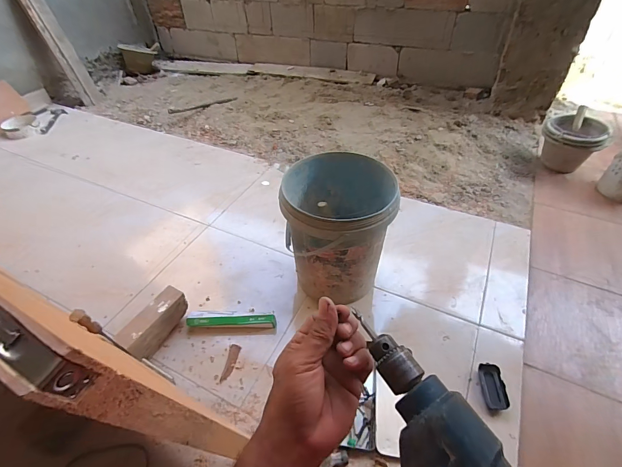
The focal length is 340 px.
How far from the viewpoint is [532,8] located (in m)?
1.591

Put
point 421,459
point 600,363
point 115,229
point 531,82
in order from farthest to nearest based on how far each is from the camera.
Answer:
point 531,82, point 115,229, point 600,363, point 421,459

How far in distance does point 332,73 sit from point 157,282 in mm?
1841

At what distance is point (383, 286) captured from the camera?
42.29 inches

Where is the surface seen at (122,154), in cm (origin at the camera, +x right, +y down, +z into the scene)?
(-92.8, -38.8, 164.8)

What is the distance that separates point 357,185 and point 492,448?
0.838 m

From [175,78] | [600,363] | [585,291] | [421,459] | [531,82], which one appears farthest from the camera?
[175,78]

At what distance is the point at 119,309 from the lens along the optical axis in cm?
104.1

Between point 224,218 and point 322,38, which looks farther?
point 322,38

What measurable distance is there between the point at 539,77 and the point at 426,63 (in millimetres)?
664

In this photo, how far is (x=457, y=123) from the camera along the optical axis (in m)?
1.794

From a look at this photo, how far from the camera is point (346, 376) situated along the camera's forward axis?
1.087 feet

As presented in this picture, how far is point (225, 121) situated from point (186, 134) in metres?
0.221

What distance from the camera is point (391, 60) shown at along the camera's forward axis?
217.6 centimetres

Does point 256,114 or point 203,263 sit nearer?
point 203,263

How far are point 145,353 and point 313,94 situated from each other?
5.657 feet

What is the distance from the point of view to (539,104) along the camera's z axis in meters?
1.839

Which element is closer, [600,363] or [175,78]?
[600,363]

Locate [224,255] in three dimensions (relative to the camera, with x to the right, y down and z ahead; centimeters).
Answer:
(-30.6, 7.7, 118.8)

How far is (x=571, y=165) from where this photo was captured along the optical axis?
1548 millimetres

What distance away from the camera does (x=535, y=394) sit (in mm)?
845

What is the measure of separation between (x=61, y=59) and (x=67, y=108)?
271mm

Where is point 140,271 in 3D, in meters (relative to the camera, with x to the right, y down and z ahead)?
(-0.591, 0.131, 1.162)
